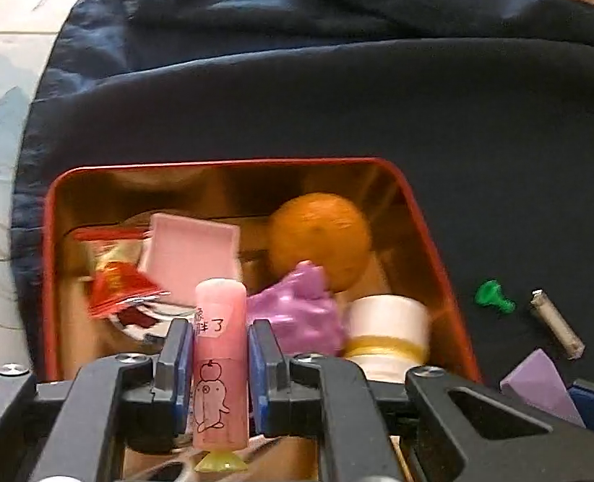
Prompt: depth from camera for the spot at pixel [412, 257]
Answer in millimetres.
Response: 282 millimetres

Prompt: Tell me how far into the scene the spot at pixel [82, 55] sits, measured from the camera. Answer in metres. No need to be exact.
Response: 0.35 metres

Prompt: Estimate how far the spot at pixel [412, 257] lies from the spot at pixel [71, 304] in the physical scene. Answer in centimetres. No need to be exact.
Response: 18 centimetres

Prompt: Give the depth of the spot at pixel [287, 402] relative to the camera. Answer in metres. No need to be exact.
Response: 0.10 metres

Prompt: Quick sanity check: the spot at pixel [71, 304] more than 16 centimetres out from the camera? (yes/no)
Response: yes

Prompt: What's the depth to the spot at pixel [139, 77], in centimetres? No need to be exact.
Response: 32 centimetres

